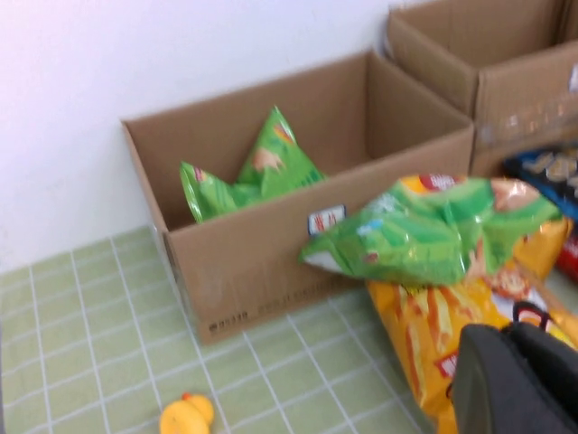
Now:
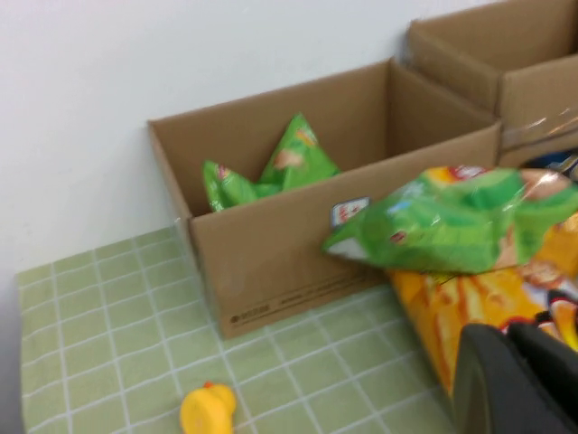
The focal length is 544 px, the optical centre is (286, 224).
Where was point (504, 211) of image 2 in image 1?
[473, 224]
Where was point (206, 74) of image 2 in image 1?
[179, 73]
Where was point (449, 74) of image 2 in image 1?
[426, 71]
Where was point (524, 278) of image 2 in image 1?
[492, 289]
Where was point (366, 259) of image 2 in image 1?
[341, 271]
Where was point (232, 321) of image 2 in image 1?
[210, 328]
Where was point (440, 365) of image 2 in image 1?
[412, 375]
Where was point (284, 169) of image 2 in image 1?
[262, 170]
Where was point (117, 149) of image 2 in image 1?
[91, 151]
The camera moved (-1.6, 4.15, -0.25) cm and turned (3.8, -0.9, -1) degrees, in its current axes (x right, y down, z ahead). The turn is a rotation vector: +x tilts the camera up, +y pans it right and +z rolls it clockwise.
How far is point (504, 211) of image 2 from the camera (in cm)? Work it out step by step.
Same point in image 1: (473, 224)
Lens distortion: small
With the camera's turn undone = (473, 224) rotated by (-3.8, 0.9, 1) degrees = (483, 264)
Shift in y = 264 - 211 = 53 px
Pixels from centre = 264 - 224 = 40 px
Depth = (focal length * move down - pixels from centre * move ahead) / shift = (544 * 4.15 - 40 * (-0.25)) / 53 = (2257.6 - (-10)) / 53 = 2267.6 / 53 = 42.8 cm
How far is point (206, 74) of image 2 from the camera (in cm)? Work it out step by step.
Same point in image 1: (179, 73)
Lens distortion: small
With the camera's turn undone = (179, 73) rotated by (-3.8, 0.9, 1) degrees = (192, 110)
Shift in y = 110 - 74 = 36 px
Pixels from centre = 110 - 224 = -114 px
Depth = (focal length * move down - pixels from centre * move ahead) / shift = (544 * 4.15 - (-114) * (-0.25)) / 36 = (2257.6 - 28.5) / 36 = 2229.1 / 36 = 61.9 cm
